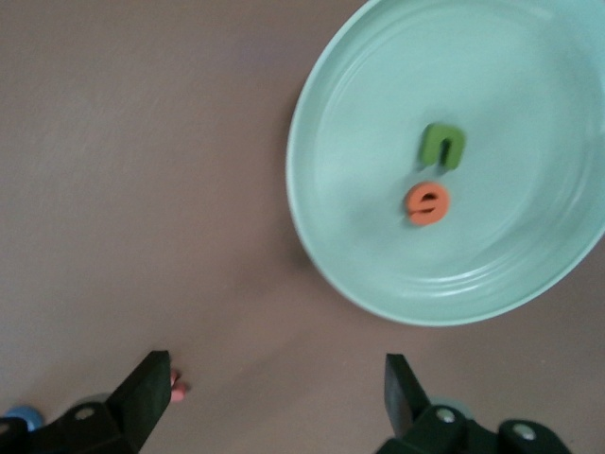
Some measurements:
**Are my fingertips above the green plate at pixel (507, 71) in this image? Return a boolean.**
false

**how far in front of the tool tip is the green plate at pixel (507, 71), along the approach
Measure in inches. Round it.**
2 inches

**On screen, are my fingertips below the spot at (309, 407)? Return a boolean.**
false

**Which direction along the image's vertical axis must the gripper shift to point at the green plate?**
up

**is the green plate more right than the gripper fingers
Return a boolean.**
true

